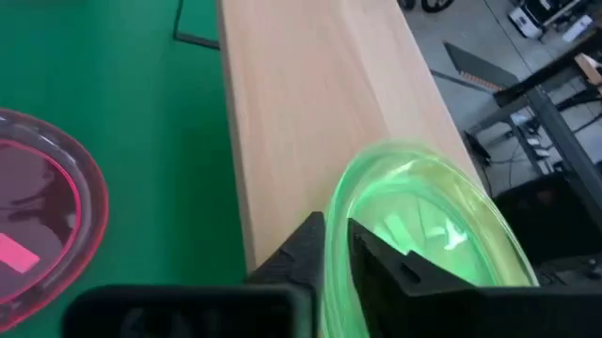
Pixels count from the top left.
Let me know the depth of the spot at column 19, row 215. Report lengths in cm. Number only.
20.2

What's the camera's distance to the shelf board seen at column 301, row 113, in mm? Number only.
169

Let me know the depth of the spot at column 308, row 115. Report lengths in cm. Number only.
17.1

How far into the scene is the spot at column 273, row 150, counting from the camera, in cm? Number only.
14.8

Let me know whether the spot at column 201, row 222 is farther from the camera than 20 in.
No

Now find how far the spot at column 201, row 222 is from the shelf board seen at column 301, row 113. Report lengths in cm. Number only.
14.8

